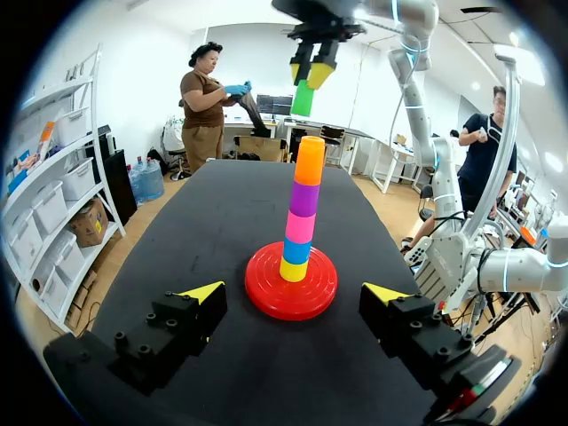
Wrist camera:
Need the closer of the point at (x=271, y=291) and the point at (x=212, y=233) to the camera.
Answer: the point at (x=271, y=291)
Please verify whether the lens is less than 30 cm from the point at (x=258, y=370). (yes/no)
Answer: Yes.
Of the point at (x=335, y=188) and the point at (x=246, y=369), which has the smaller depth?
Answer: That's the point at (x=246, y=369).
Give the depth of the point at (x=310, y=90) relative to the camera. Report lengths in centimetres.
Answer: Roughly 20.3 cm.
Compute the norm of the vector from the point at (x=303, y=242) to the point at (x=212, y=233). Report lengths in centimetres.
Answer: 25.7 cm or so.
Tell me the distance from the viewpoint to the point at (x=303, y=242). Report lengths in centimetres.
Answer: Depth: 26.5 cm.
